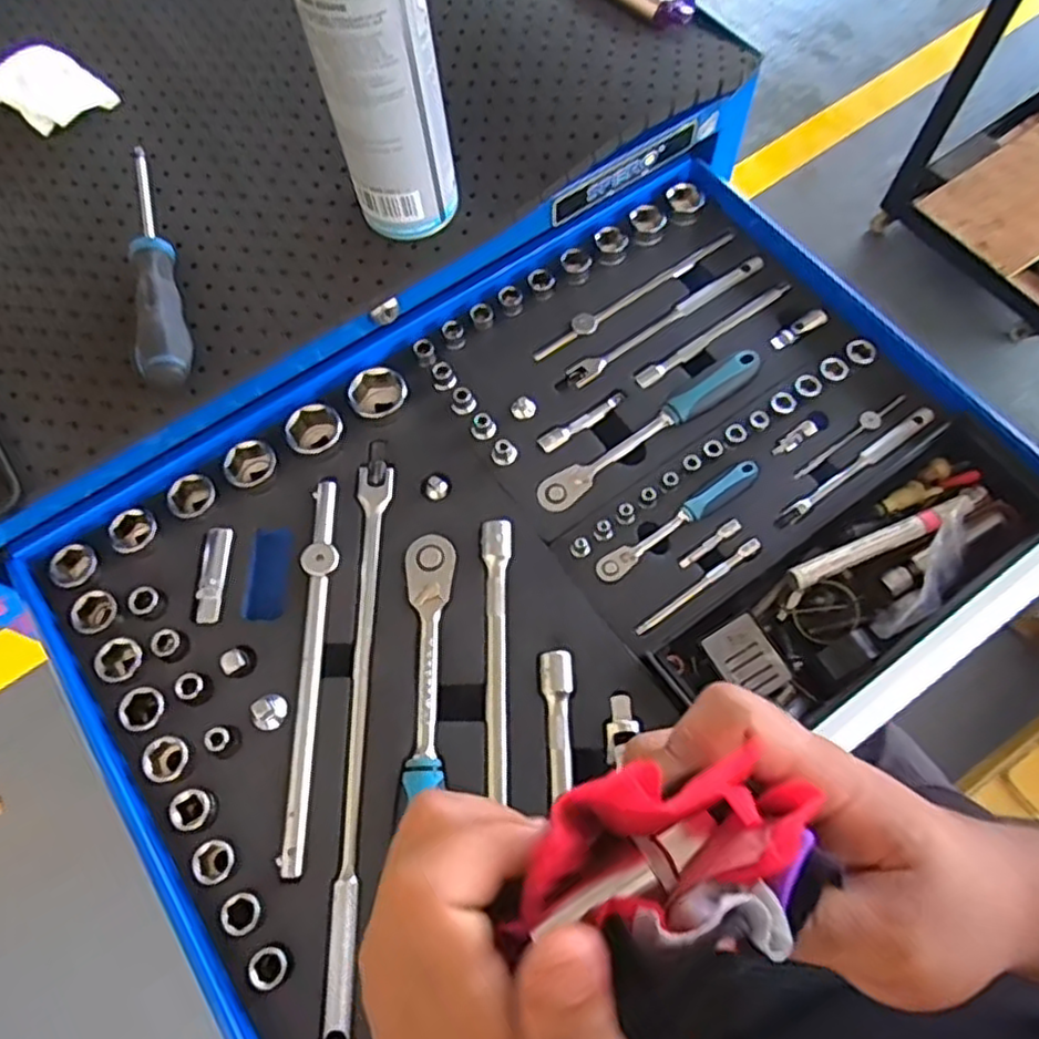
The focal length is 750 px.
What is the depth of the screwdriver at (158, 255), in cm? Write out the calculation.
Opposite edges: (144, 149), (158, 387)
Physical size across the view: about 15.4 cm
Apparent size = sqrt((158 - 144)^2 + (387 - 149)^2) = 238 px
Depth = focal length * physical size / apparent size = 750 * 15.4 / 238 = 48.5 cm
